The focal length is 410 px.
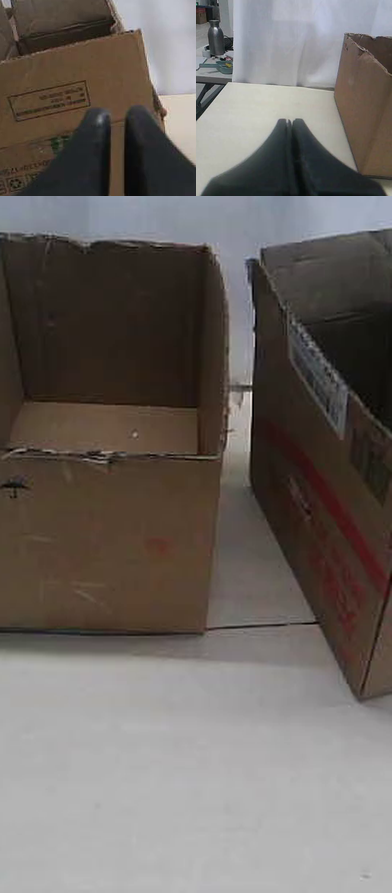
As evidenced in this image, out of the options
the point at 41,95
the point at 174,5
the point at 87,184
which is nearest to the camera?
the point at 87,184

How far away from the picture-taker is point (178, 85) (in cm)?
69.4

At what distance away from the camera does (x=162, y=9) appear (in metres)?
0.64

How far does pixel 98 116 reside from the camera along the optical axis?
0.366 ft

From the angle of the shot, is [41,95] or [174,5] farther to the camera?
[174,5]

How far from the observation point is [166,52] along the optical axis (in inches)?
26.31

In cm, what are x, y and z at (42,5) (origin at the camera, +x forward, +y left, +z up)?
(55.4, 7.6, 12.7)

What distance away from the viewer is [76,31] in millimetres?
555

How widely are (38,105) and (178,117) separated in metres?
0.38

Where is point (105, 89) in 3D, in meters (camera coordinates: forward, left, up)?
(0.283, -0.005, 0.006)

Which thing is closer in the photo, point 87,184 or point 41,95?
point 87,184

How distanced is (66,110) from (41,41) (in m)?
0.30

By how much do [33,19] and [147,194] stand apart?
1.673 feet

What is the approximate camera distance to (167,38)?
65.7 centimetres

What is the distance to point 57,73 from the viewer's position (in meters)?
0.28

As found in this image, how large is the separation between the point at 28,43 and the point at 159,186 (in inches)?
20.66

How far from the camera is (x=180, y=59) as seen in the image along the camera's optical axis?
0.67 m

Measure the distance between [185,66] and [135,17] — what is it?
0.384ft

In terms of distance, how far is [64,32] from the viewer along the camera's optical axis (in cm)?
56.0

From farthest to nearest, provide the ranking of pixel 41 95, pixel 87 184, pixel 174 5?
pixel 174 5
pixel 41 95
pixel 87 184

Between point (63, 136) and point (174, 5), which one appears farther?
point (174, 5)

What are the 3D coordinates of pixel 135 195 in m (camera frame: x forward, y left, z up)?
(0.100, -0.009, -0.022)
